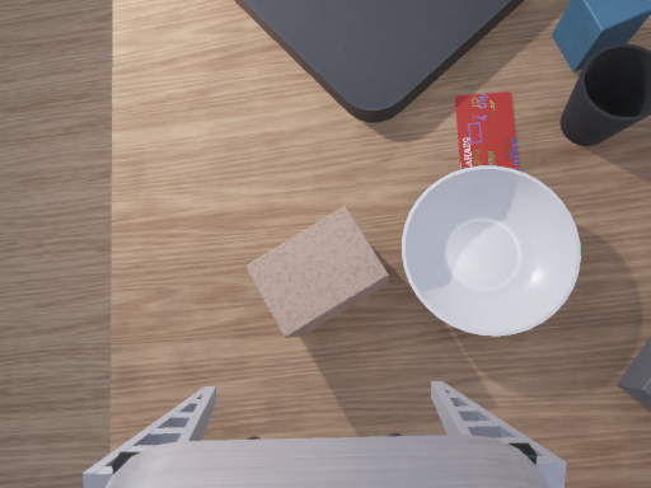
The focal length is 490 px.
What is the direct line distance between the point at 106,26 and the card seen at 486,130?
Best guess: 126.3 centimetres.
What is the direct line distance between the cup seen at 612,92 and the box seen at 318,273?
Best guess: 31.3 centimetres.
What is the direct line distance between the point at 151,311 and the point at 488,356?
Best guess: 32.2 centimetres.
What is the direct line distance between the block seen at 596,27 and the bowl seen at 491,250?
Best guess: 20.8 centimetres.
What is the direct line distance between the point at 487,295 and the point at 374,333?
Best guess: 10.8 centimetres.
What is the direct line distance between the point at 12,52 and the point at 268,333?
Best guess: 137.9 centimetres.
